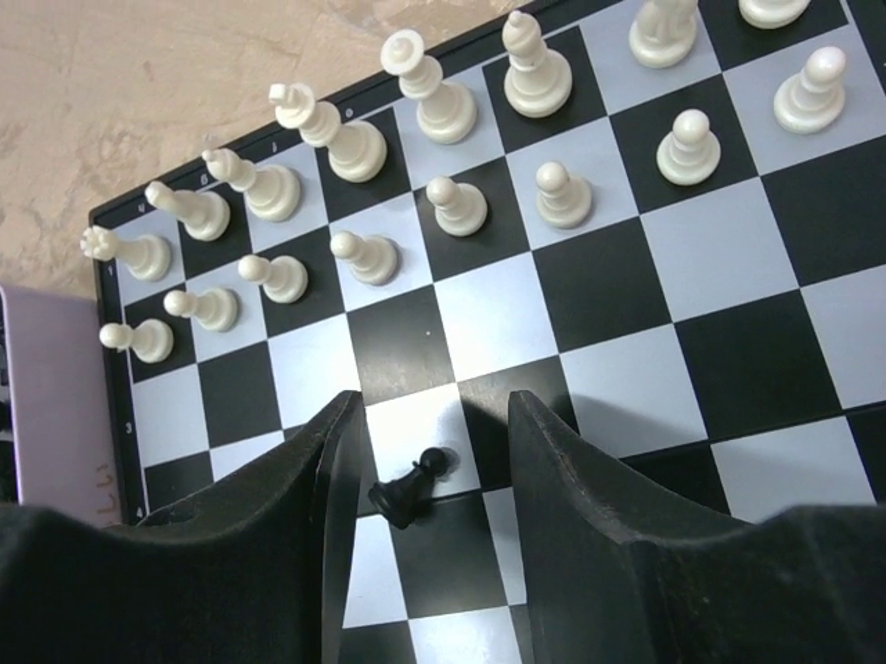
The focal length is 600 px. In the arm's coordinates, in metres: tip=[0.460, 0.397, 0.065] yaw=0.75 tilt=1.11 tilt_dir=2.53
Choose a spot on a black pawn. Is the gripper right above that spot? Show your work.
Black pawn: at (399, 497)
Going straight down, the gripper lands at: (474, 409)
Offset right in the picture: about -0.021 m
Offset up in the picture: about -0.026 m
Picture right, in the arm's axes = (cos(yaw), sin(yaw)) = (cos(0.75), sin(0.75)) = (0.732, 0.682)
Picture up, in the arm's axes = (-sin(yaw), cos(yaw)) = (-0.682, 0.732)
Move = offset right * picture right + offset up * picture up = -0.021 * (0.732, 0.682) + (-0.026) * (-0.682, 0.732) = (0.002, -0.033) m
Target = tip + move = (0.460, 0.397) + (0.002, -0.033) = (0.462, 0.364) m
Length of the move = sqrt(0.002^2 + (-0.033)^2) = 0.033 m
Lined up (within 0.02 m)? 0.033 >= 0.02, so no
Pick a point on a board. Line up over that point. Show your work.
Board: at (759, 328)
Going straight down, the gripper lands at: (474, 409)
Offset right in the picture: about 0.077 m
Offset up in the picture: about 0.018 m
Picture right, in the arm's axes = (cos(yaw), sin(yaw)) = (cos(0.75), sin(0.75)) = (0.732, 0.682)
Picture up, in the arm's axes = (-sin(yaw), cos(yaw)) = (-0.682, 0.732)
Move = offset right * picture right + offset up * picture up = 0.077 * (0.732, 0.682) + 0.018 * (-0.682, 0.732) = (0.044, 0.066) m
Target = tip + move = (0.460, 0.397) + (0.044, 0.066) = (0.504, 0.463) m
Length of the move = sqrt(0.044^2 + 0.066^2) = 0.079 m
Lined up before the move (within 0.02 m)? 0.079 >= 0.02, so no
